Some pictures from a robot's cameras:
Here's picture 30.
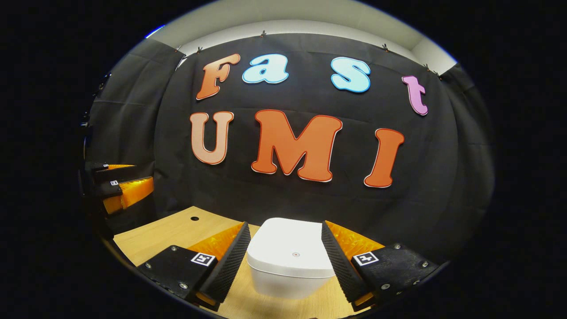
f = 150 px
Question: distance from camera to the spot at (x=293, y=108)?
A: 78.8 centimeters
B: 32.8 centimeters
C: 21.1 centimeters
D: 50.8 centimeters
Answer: D

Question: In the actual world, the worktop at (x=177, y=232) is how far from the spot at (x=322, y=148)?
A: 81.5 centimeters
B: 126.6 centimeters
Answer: A

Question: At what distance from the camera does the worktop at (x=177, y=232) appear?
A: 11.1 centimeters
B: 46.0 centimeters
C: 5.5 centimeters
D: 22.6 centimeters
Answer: B

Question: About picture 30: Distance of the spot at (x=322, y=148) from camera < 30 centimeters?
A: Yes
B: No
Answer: B

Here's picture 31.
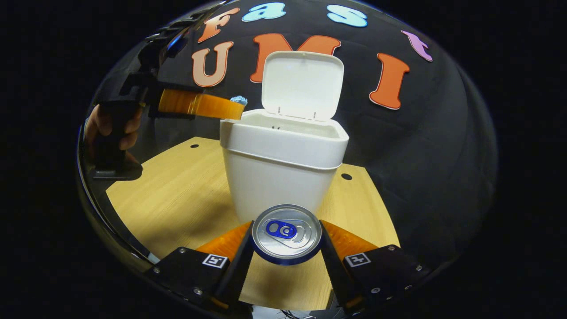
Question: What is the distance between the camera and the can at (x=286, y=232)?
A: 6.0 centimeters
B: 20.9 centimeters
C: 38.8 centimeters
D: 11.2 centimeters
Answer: D

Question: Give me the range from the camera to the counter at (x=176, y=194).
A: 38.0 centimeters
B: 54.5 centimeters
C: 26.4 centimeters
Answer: A

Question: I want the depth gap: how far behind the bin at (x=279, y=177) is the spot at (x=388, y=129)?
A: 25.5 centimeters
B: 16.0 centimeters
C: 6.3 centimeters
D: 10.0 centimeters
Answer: A

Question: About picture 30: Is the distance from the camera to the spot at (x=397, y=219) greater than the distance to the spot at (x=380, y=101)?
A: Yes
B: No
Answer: A

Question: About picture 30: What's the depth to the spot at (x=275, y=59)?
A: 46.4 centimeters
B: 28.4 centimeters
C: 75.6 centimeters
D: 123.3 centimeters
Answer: A

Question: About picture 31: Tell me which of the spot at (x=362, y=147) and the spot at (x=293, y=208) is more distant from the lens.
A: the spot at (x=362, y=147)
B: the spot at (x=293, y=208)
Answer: A

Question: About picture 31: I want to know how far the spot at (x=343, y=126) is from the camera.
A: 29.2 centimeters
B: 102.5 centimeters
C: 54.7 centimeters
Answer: C

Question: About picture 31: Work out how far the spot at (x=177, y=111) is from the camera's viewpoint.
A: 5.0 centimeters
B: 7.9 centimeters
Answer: B

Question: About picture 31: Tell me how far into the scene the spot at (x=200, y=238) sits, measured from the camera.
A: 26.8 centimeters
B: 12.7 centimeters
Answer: A

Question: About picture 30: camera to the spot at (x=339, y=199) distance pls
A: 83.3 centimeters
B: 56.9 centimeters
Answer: B

